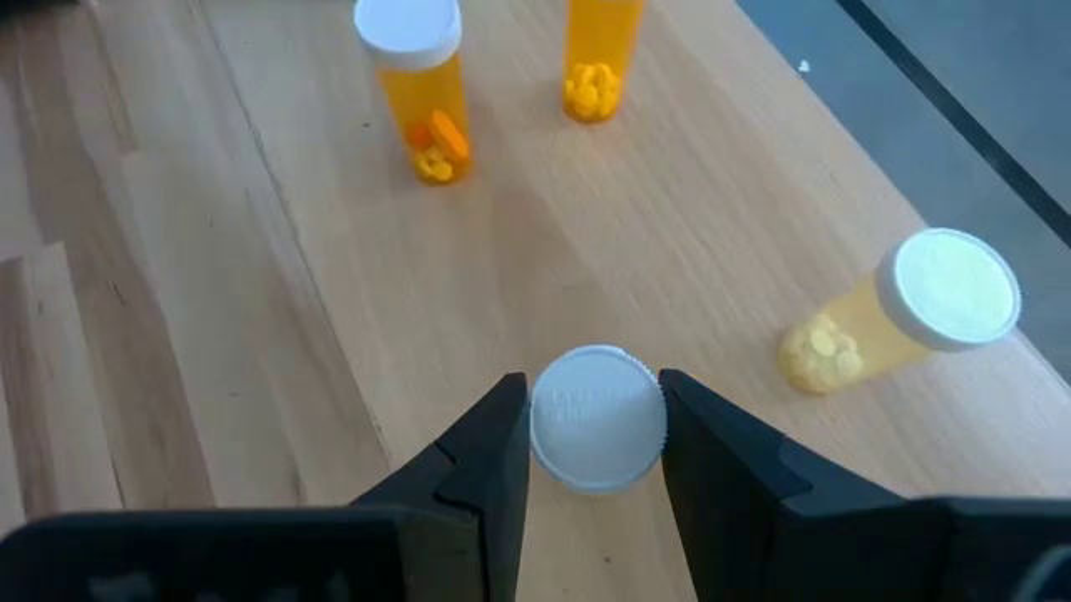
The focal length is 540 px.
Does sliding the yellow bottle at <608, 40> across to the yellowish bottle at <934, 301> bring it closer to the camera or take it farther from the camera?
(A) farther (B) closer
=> (B)
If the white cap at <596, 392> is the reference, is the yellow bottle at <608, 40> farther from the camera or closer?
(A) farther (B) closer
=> (A)
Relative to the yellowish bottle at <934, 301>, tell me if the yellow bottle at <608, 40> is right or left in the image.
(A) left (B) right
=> (A)
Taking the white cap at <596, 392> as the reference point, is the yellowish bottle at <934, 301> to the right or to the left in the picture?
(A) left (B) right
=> (B)
